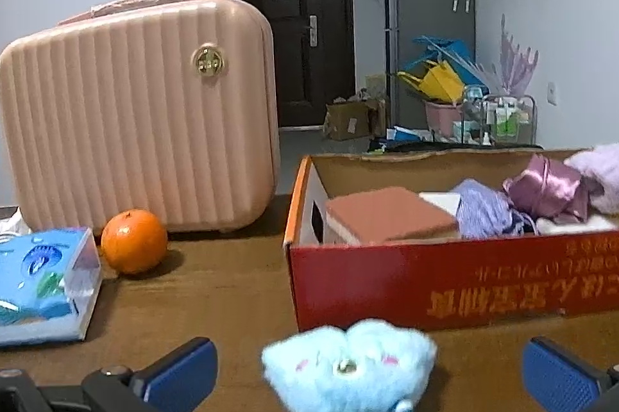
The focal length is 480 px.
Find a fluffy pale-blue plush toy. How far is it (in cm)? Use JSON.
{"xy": [350, 383], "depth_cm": 21.9}
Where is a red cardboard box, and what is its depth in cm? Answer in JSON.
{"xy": [436, 285], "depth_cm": 30.0}
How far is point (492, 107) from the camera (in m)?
1.934
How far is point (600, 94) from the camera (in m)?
1.396
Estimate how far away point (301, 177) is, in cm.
41.3
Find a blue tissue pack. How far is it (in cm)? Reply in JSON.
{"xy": [29, 288], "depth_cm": 27.7}
